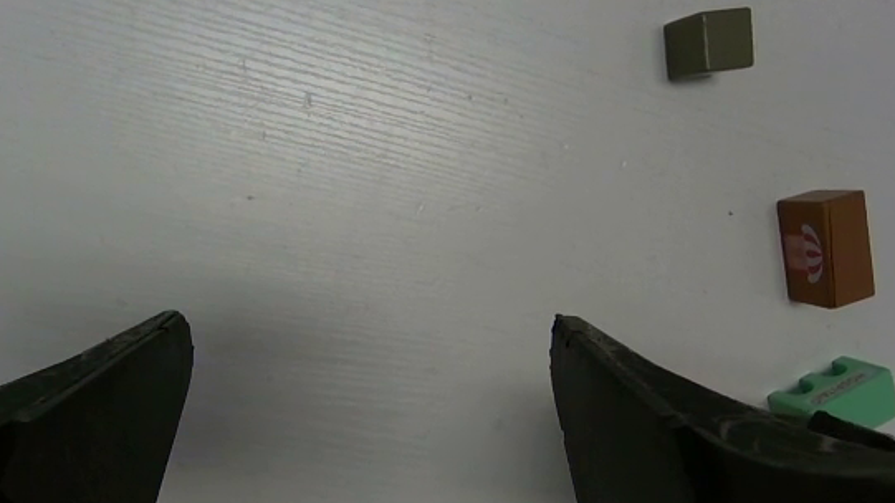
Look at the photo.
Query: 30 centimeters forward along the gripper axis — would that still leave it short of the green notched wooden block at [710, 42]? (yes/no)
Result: no
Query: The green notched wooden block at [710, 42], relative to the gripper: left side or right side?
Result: right
